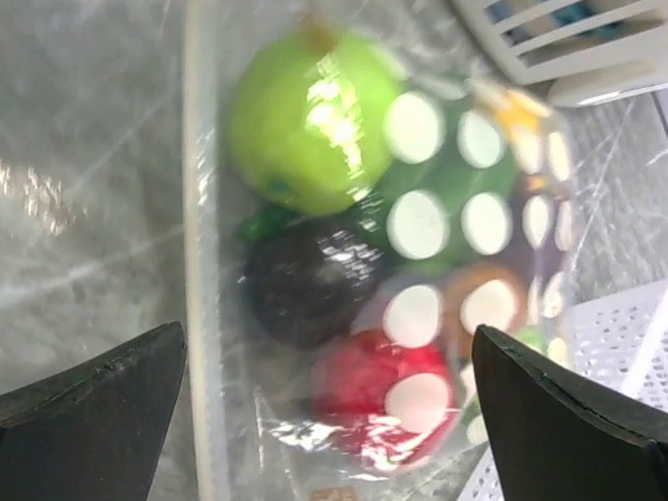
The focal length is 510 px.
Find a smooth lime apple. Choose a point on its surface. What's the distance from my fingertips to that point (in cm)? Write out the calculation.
Where the fingertips would meet: at (325, 339), depth ~ 14.9 cm
Smooth lime apple: at (315, 96), depth ~ 19.7 cm
Ahead = object depth - fingertip depth = 19.7 - 14.9 = 4.8 cm
Right of the fingertips ~ -0.6 cm
Down from the fingertips ~ -8.8 cm
Straight-line distance = sqrt(ahead**2 + right**2 + down**2) = sqrt(4.8**2 + (-0.6)**2 + (-8.8)**2) = 10.0 cm
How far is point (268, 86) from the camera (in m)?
0.202
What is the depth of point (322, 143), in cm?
20.1
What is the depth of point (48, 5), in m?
0.215
